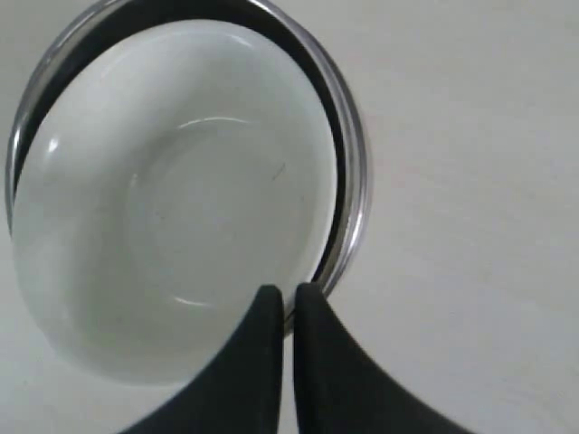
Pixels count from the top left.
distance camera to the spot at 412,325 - 199 mm
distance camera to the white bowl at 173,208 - 214 mm
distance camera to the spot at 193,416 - 63 mm
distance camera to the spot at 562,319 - 180 mm
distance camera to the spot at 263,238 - 203 mm
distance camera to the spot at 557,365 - 180 mm
